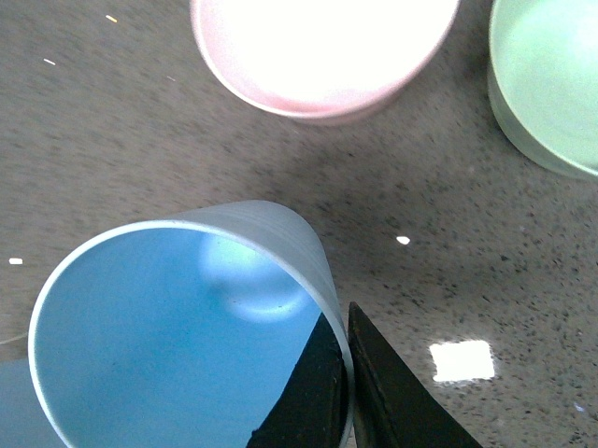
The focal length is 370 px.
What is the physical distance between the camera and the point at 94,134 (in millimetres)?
228

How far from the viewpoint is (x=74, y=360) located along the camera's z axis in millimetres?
98

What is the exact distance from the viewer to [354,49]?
19.7 cm

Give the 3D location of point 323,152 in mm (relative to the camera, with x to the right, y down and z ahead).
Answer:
(13, -40, 199)

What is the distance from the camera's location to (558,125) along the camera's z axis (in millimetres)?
174

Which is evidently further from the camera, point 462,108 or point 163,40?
point 163,40

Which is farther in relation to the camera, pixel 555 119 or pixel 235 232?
pixel 555 119

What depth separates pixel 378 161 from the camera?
19.3 centimetres

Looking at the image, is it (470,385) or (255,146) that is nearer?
(470,385)

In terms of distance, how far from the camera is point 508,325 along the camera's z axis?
17.7cm

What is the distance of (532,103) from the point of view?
0.177 m

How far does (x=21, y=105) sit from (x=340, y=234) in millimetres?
225

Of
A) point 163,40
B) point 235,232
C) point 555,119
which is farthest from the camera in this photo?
point 163,40

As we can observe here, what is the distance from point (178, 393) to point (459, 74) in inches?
7.51

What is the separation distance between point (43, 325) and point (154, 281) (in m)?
0.049

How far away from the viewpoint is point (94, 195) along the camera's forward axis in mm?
226

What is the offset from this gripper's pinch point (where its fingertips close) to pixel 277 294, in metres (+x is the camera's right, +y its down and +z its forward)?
(-0.018, 0.008, 0.070)

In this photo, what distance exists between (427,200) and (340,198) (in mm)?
44

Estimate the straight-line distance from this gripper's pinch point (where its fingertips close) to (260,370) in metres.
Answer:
0.061

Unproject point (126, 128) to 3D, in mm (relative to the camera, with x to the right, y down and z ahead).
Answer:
(-105, -61, 224)

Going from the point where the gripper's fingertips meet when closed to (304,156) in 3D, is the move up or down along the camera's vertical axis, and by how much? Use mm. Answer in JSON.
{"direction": "up", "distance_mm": 61}

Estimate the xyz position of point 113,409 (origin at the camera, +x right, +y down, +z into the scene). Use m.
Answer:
(-0.052, 0.051, 0.103)

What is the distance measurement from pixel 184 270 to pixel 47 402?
0.240 feet

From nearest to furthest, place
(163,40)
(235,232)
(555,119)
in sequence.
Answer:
(235,232)
(555,119)
(163,40)

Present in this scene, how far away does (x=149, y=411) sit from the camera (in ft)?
0.365

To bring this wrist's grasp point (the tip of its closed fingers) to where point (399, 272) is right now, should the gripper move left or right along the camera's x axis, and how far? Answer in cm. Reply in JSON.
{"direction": "right", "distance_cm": 4.3}

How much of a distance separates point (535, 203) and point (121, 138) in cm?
23.1
